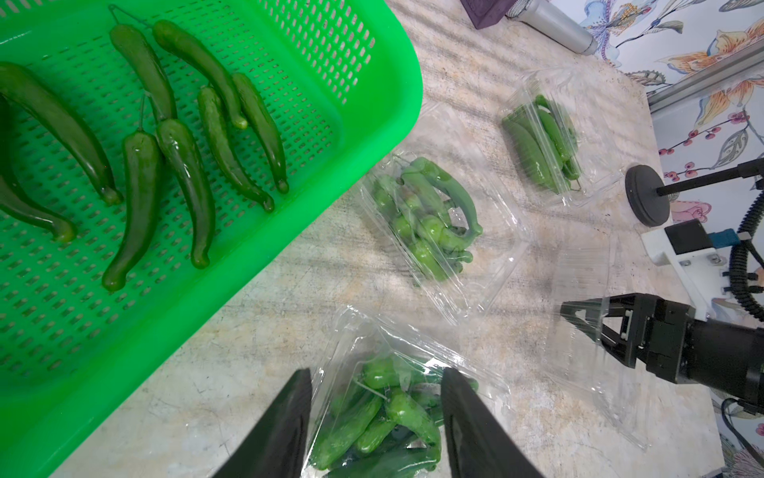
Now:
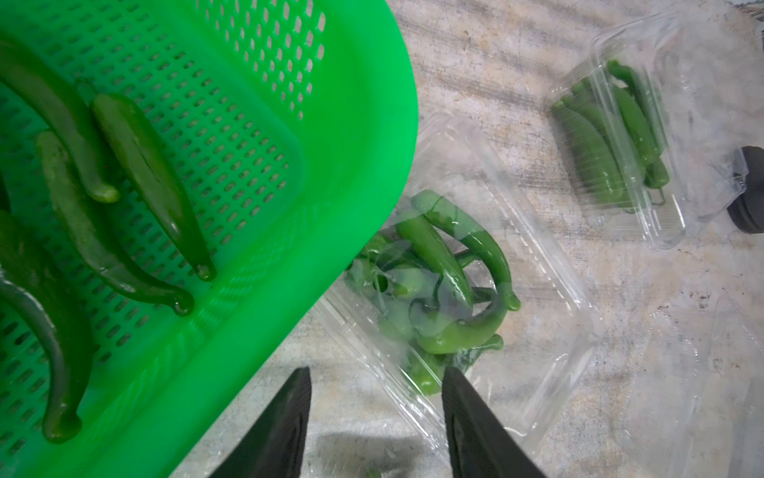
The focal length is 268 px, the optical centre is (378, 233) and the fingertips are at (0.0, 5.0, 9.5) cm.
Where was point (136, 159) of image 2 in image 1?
[256, 107]
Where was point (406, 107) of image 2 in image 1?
[417, 84]
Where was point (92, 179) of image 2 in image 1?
[234, 113]
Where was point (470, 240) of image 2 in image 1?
[452, 193]
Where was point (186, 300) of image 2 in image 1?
[270, 202]
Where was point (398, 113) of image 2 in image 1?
[413, 87]
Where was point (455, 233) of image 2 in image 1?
[442, 187]
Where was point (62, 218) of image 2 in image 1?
[212, 136]
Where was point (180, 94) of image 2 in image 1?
[269, 82]
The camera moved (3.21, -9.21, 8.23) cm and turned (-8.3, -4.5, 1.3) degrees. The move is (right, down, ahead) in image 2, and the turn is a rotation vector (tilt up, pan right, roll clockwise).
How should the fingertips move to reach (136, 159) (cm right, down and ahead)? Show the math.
Match in image 1: (256, 107)
Lens distortion: small
Without the rotation = (256, 107) rotated by (8.3, 4.5, -1.3) degrees = (268, 64)
Shift in x = 268 − 136 = 132 px
Pixels from centre = 268 − 378 = -110 px
Depth = (focal length × move right − pixels from centre × move ahead) ÷ shift = (268 × 3.21 − (-110) × 8.23) ÷ 132 = (860.28 − (-905.3)) ÷ 132 = 1765.58 ÷ 132 = 13.4 cm
Right of the camera ≈ -12.2 cm
Down from the camera ≈ -3.5 cm
Offset = (right, down, depth) − fingertips = (-12.2, -3.5, 13.4) − (0.0, 5.0, 9.5) = (-12.2, -8.5, 3.9) cm
If I closed now, would that point be between the fingertips? no
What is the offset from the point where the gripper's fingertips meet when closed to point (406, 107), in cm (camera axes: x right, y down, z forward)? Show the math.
Match in image 1: (417, 84)
Lens distortion: small, but non-square pixels can throw off triangulation
Estimated depth ≈ 10.7 cm
Right of the camera ≈ 1.1 cm
Down from the camera ≈ -4.7 cm
Offset = (right, down, depth) − fingertips = (1.1, -4.7, 10.7) − (0.0, 5.0, 9.5) = (1.1, -9.7, 1.2) cm
If I closed now, would that point be between the fingertips? no
